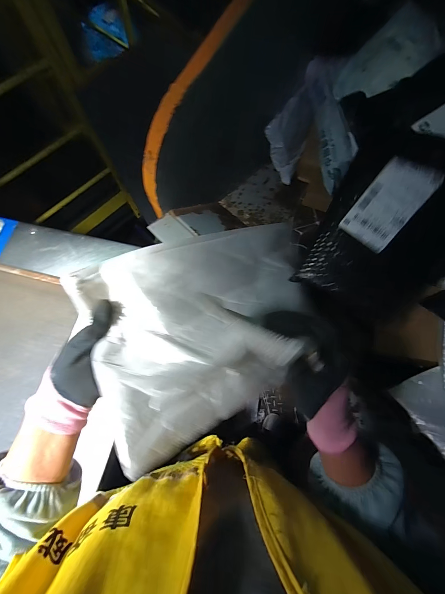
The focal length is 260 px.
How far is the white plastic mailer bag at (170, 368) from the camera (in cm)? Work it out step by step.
Edges: (94, 377), (306, 308)
Actual span ~ 31.9 cm
Apparent span = sqrt((306 - 94)**2 + (377 - 308)**2) = 223 px
Depth = focal length * actual span / apparent span = 260 * 31.9 / 223 = 37.2 cm
